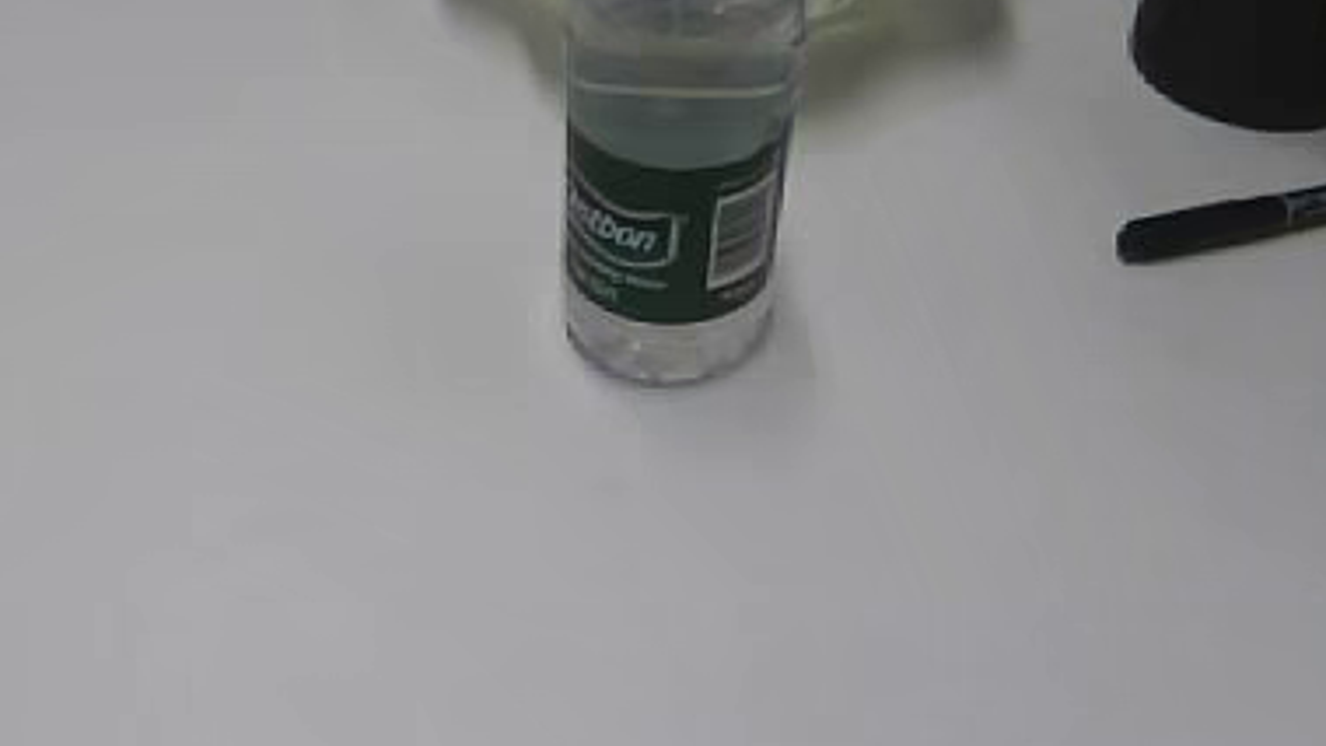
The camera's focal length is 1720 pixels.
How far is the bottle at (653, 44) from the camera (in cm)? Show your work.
Actual size ≈ 5.4 cm
Endpoints: (568, 43), (799, 47)
Size in the image = sqrt((799 - 568)^2 + (47 - 43)^2) = 231 px
Depth = focal length * actual size / size in the image = 1720 * 5.4 / 231 = 40.2 cm
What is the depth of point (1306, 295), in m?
0.487
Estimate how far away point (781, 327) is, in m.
0.488
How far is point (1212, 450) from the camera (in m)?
0.451
